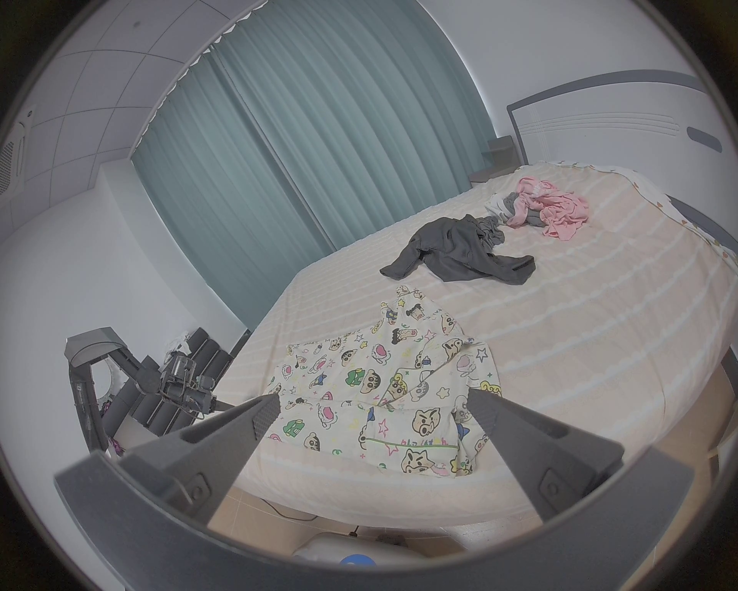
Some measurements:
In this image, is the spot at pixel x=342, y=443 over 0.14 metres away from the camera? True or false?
True
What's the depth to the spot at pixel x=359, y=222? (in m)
1.645
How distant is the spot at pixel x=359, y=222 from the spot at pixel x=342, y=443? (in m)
1.609
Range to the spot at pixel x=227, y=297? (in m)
2.119
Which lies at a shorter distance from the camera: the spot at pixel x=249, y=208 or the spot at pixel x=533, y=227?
spot at pixel x=533, y=227
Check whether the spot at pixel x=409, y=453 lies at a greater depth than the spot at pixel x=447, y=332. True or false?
False
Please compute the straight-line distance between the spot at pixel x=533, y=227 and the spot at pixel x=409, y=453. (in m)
0.707
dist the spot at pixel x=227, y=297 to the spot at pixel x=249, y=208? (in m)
1.158
